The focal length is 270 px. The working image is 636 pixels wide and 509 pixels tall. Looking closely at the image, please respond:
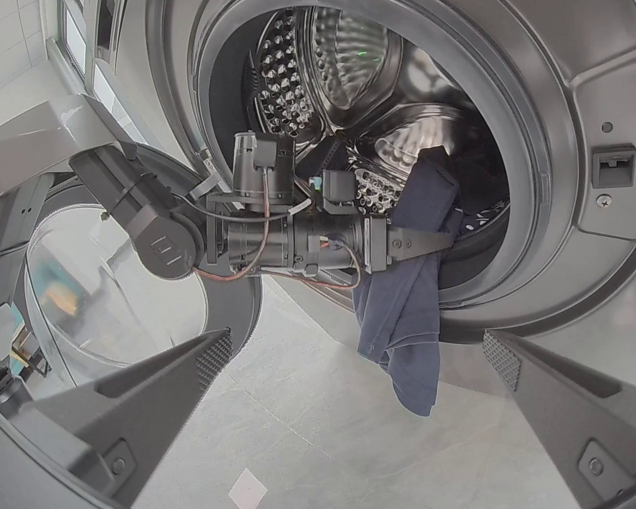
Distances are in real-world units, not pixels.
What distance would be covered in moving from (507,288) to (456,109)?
1.018 feet

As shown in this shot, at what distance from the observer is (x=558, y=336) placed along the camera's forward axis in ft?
0.615

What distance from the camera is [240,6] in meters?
0.120

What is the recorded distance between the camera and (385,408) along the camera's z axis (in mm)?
515

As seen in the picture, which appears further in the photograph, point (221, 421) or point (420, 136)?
point (221, 421)

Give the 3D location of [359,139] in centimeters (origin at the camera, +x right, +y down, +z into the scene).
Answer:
(8.6, -24.0, 53.3)

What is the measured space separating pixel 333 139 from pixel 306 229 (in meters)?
0.363

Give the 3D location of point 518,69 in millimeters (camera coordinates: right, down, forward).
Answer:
(84, -75, 77)

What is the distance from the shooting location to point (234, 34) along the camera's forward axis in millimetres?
145

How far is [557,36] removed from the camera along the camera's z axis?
0.188ft

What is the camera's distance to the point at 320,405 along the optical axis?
0.595 metres

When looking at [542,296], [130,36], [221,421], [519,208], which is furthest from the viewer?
[221,421]

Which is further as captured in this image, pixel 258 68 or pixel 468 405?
pixel 468 405

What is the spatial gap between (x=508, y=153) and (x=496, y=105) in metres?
0.026

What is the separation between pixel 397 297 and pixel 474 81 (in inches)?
7.56

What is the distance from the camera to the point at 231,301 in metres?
0.412

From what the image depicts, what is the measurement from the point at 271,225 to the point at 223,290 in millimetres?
226

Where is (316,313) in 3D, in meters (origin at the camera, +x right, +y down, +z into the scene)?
(-0.003, 0.118, 0.554)

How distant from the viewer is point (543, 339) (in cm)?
20.4

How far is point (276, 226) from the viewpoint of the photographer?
0.694 feet

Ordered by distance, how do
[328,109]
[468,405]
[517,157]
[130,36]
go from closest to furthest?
[517,157]
[130,36]
[468,405]
[328,109]

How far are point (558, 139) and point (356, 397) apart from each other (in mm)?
597

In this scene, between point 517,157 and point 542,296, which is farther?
point 542,296
